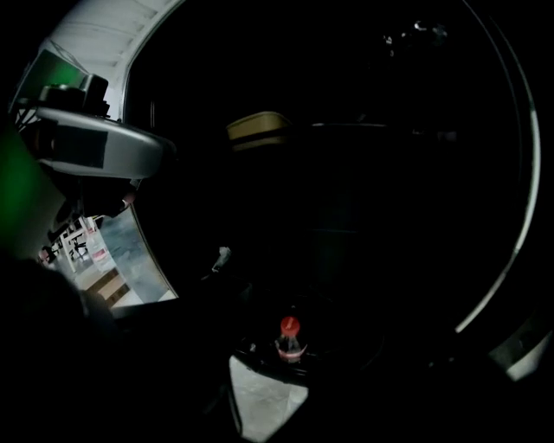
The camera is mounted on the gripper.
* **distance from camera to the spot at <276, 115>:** 0.18 meters.
